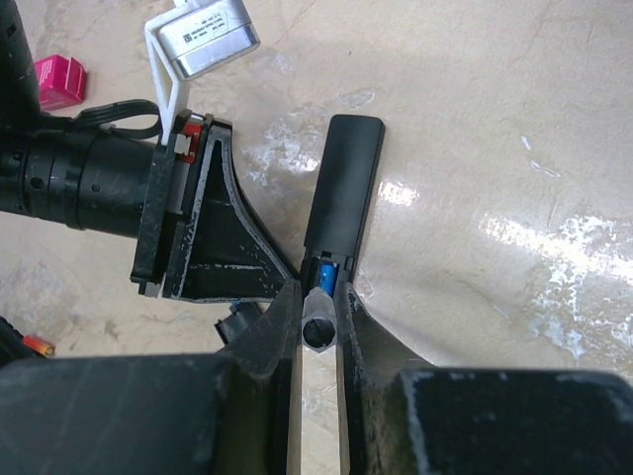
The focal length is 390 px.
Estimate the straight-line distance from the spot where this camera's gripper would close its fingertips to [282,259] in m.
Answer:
0.106

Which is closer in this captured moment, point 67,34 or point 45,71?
point 45,71

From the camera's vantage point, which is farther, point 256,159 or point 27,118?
point 256,159

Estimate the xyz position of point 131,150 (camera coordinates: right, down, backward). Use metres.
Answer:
(-0.101, -0.048, -0.201)

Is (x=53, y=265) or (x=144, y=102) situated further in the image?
(x=53, y=265)

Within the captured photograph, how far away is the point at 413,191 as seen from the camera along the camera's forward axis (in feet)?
0.828

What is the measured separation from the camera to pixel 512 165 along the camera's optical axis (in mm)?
228

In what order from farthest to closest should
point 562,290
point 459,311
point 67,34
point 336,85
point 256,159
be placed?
point 67,34, point 256,159, point 336,85, point 459,311, point 562,290

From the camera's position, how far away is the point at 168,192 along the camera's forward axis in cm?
19.5

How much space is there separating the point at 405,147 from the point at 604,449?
0.244 meters

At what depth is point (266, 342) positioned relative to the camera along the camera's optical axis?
87 mm

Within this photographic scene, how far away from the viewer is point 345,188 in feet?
0.852

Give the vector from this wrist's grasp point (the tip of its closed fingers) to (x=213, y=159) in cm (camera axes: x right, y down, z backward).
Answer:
(-5.6, -6.1, -5.1)

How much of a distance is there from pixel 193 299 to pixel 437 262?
0.488ft

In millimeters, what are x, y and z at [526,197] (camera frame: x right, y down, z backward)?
(117, -27, -223)

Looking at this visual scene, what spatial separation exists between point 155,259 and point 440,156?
0.180 metres

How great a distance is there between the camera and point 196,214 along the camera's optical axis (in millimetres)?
204

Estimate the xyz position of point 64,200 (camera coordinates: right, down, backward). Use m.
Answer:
(-0.131, -0.022, -0.194)

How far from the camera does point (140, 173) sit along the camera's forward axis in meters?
0.199

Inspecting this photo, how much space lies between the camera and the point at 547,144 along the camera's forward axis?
0.221 metres

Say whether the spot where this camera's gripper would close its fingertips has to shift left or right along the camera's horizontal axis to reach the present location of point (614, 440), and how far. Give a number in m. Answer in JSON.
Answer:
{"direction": "right", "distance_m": 0.024}

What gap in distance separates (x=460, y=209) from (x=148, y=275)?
183mm

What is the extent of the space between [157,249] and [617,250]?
0.794 ft

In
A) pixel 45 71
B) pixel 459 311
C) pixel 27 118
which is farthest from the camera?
pixel 45 71

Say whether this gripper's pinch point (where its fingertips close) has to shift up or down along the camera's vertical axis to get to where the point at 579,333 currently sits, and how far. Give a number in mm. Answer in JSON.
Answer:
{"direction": "down", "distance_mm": 30}

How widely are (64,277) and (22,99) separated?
293 millimetres

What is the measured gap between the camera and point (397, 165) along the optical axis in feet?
0.849
